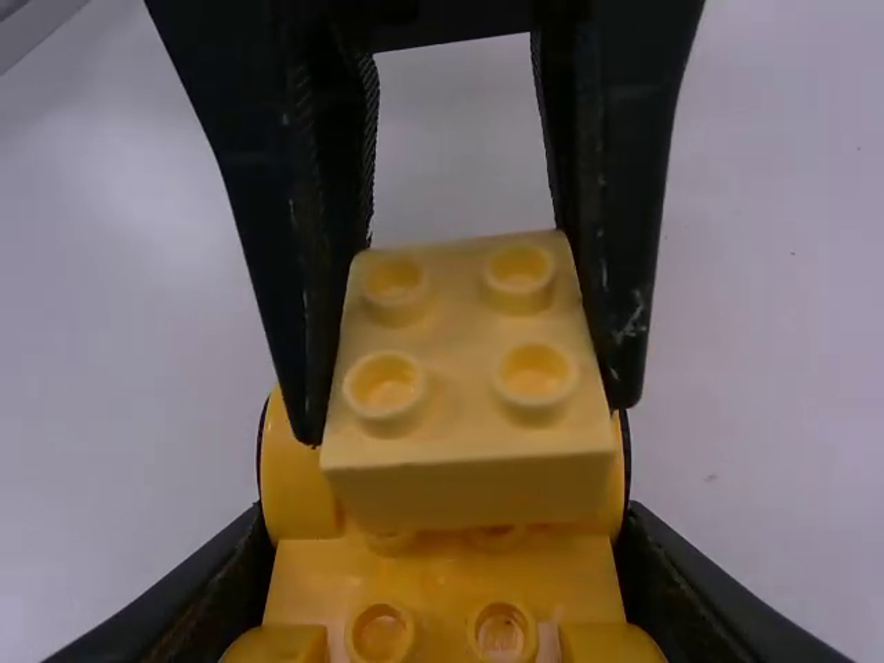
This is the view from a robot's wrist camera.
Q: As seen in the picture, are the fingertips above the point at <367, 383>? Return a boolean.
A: False
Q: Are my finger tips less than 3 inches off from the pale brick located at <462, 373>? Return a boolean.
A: True
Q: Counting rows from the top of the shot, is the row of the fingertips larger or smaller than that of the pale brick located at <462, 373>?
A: Larger
